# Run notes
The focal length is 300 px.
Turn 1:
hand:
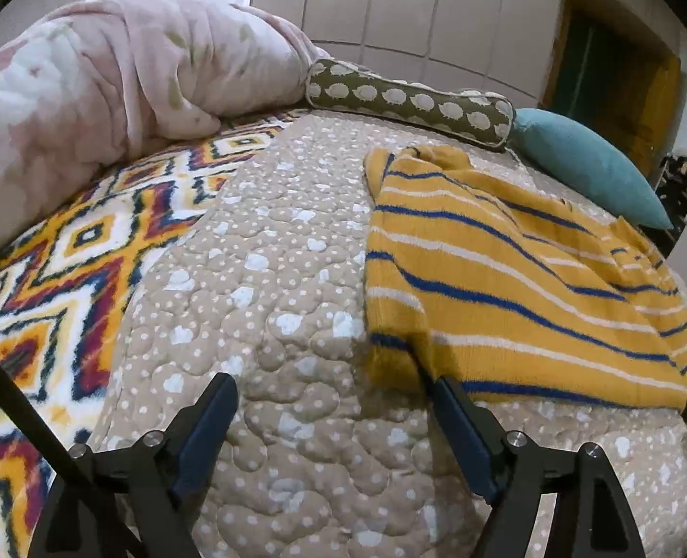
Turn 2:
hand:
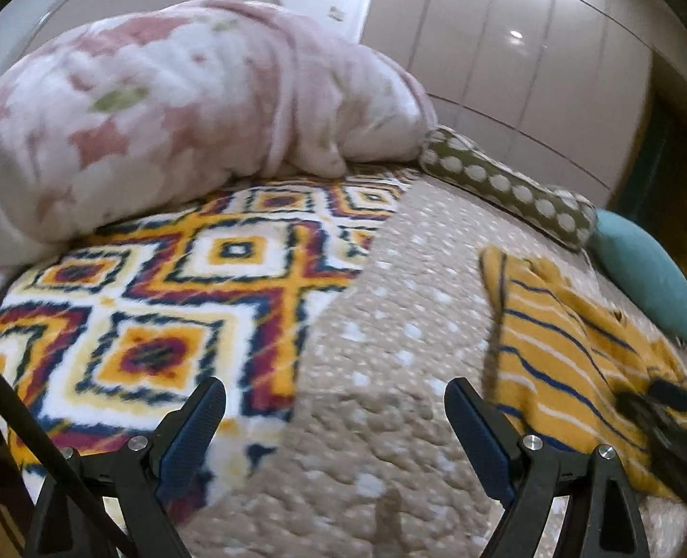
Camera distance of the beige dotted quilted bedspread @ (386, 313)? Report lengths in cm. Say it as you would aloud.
twenty-one centimetres
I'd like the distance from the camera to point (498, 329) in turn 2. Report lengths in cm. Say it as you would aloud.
twenty-three centimetres
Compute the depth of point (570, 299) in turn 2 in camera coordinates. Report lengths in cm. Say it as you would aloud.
twenty-three centimetres
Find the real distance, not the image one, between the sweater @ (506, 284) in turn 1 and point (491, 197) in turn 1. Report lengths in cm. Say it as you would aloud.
nine centimetres
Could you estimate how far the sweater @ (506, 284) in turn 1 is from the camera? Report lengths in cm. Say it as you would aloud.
thirteen centimetres
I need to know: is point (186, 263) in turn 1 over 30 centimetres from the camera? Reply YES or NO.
NO
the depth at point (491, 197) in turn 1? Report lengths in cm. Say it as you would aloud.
twenty centimetres
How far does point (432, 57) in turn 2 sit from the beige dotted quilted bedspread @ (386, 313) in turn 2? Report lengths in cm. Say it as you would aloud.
two hundred twenty-one centimetres
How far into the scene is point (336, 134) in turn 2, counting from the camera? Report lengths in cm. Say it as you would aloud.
thirty-nine centimetres
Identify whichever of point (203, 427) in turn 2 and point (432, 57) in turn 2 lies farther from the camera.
point (432, 57) in turn 2
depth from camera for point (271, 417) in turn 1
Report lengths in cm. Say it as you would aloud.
ten centimetres
